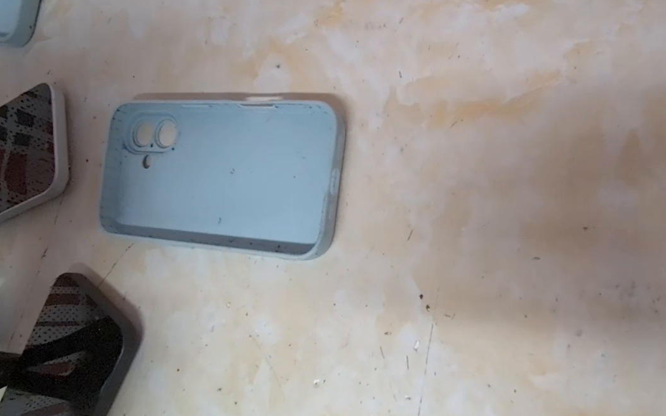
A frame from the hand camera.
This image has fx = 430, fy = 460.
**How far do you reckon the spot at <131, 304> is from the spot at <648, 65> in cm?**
28.9 cm.

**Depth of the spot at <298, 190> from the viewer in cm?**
22.7 cm.

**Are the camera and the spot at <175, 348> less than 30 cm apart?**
Yes.

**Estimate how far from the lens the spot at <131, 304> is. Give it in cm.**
27.2 cm.

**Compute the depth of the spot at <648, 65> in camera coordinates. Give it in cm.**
15.5 cm.

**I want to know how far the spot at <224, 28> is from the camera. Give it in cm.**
27.0 cm.

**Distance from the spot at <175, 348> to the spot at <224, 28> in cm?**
17.1 cm.

